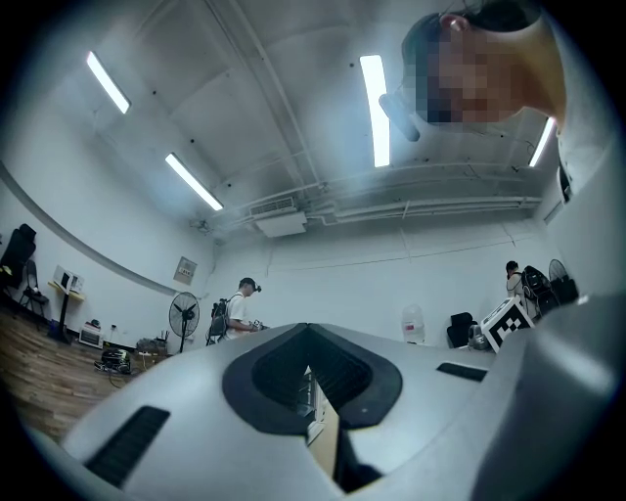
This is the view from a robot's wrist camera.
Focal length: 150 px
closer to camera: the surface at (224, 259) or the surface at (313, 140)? The surface at (313, 140).
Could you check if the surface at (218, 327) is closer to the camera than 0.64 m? No.
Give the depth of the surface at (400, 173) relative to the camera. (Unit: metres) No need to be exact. 2.4 m.
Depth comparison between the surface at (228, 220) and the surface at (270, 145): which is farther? The surface at (228, 220).
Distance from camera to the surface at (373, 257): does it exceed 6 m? No.
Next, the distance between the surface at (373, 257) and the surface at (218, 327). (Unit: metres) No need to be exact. 2.5 m.
